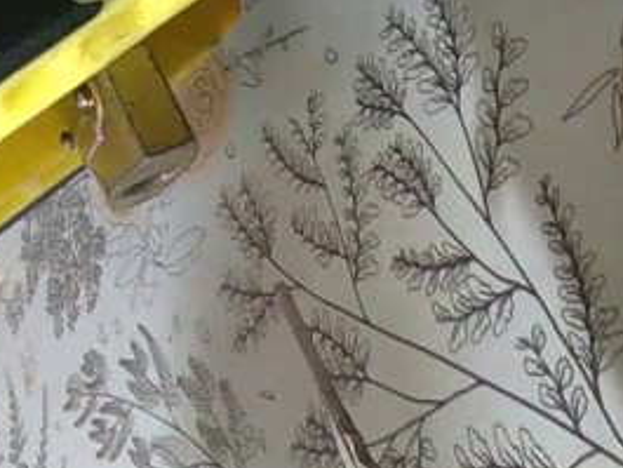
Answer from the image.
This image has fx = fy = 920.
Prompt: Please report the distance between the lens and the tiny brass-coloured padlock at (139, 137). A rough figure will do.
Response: It's about 12 cm away.

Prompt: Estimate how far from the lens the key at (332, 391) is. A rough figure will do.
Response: Close to 15 cm.

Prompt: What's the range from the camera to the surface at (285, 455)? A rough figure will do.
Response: Somewhere near 16 cm.

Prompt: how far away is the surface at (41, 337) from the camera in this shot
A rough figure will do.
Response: 28 cm or so.

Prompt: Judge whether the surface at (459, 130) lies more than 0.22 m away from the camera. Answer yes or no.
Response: No.

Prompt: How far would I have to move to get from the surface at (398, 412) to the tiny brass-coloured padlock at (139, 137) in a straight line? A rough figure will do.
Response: Straight line: 5 cm.

